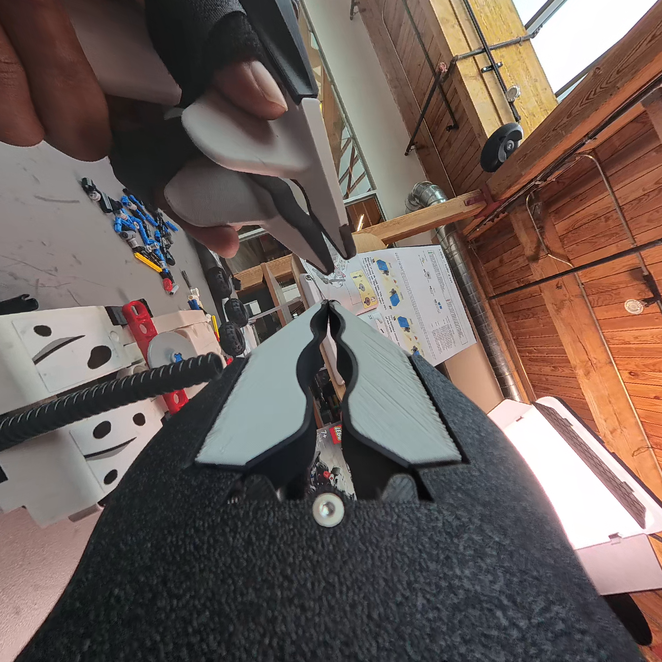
Work out how far the spot at pixel 385,21 is from the camera's viewpoint. Report lengths in feet.
around 13.9 ft
Work out how far the black ribbed hose near 107,394 is from the camera's viewpoint. Report lengths in feet.
around 0.2 ft
Work out how far the red beam near 143,329 is from the camera's viewpoint. Report lengths in feet.
around 0.4 ft
Work out how far the spot at pixel 551,344 is from the camera's viewpoint. Report lengths in feet.
around 11.0 ft
Work out how far the instruction sheet near 404,294 is from the camera's viewpoint. Report lengths in feet.
around 2.0 ft
